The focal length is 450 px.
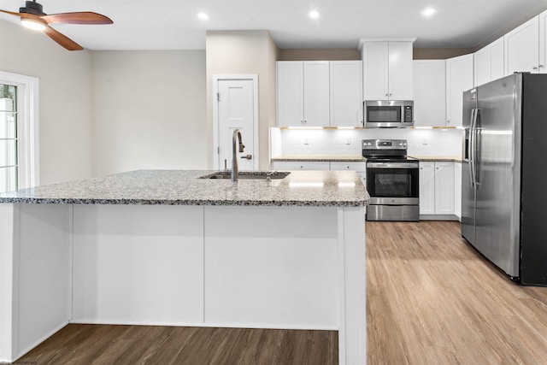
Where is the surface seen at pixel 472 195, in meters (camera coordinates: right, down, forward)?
(1.97, 0.13, 4.43)

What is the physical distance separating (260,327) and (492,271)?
2328mm

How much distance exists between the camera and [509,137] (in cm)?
348

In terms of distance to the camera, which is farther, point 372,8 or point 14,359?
point 372,8

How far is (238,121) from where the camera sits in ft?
18.7

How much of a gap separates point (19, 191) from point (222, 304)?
1.27 m

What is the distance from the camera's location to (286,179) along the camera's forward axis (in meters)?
3.00

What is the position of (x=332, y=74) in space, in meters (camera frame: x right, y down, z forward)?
(0.82, -1.51, 6.26)

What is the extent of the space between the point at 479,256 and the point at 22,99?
17.6 ft

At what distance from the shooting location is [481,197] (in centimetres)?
415

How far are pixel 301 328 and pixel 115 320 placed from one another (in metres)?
1.08

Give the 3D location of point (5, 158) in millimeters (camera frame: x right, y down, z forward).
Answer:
(-3115, -278, 5203)

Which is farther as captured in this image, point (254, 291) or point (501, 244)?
point (501, 244)

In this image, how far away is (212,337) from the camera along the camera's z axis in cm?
246

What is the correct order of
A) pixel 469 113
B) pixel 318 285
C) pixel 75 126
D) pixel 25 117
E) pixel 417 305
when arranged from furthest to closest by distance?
pixel 75 126 → pixel 25 117 → pixel 469 113 → pixel 417 305 → pixel 318 285

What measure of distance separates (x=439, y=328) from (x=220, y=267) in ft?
4.38

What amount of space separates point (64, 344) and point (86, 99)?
505 cm

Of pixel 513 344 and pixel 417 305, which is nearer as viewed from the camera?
pixel 513 344

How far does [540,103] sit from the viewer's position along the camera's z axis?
3377mm

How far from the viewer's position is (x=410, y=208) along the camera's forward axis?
6.04 metres

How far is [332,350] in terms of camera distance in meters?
2.32

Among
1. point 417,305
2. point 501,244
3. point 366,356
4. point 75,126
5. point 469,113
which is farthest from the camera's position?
point 75,126

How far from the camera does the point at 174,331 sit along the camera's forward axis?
8.30ft
